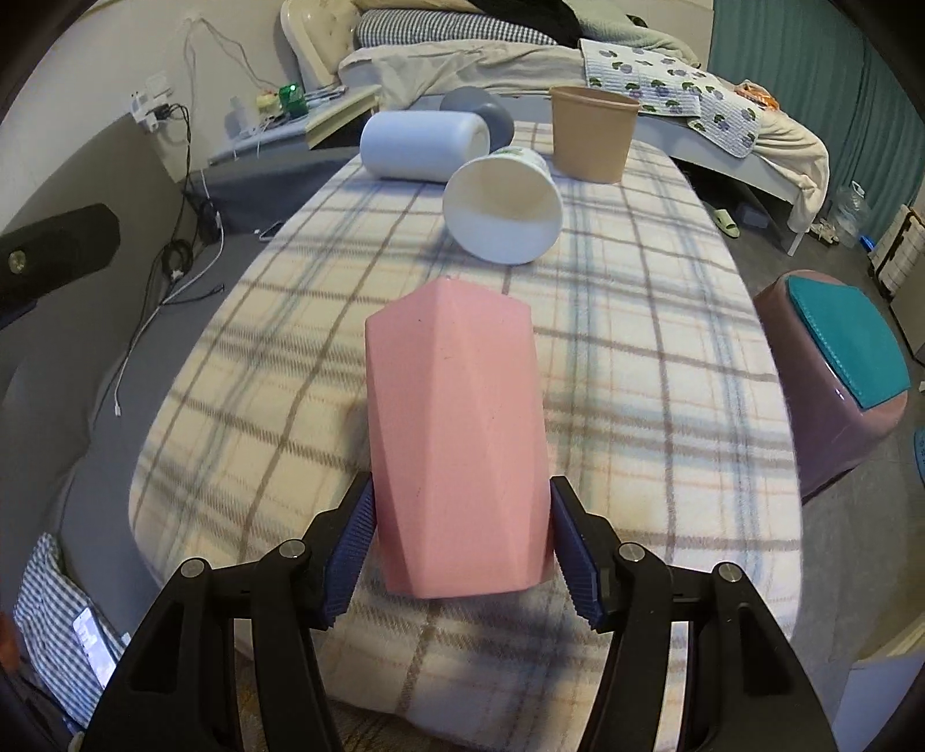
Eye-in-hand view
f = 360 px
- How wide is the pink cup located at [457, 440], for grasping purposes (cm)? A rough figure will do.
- Looks like 6 cm.
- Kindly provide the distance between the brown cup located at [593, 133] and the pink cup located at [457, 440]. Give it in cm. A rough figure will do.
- 31 cm
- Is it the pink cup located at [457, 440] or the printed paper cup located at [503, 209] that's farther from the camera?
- The printed paper cup is further.
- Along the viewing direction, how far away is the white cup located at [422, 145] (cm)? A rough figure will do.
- About 25 cm.
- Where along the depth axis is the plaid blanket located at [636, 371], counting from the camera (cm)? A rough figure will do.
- It's roughly 17 cm from the lens.
